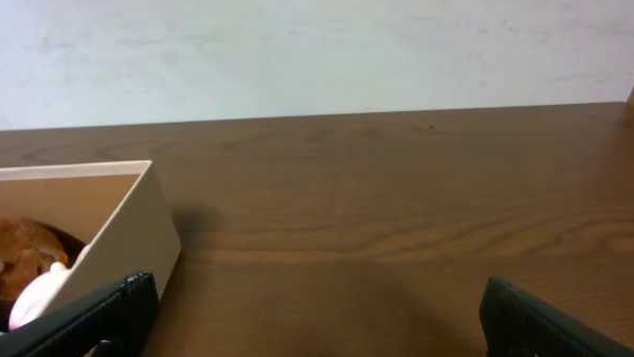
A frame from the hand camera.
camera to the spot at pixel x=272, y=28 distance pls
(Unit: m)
0.528

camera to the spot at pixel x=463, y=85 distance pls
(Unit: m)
0.587

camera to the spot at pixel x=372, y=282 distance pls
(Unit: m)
0.299

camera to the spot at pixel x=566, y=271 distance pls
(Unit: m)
0.298

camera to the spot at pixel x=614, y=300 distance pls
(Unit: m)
0.273

